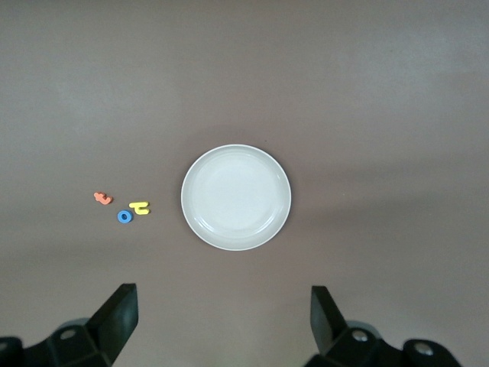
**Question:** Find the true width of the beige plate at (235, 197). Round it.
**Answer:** I'd put it at 0.20 meters.

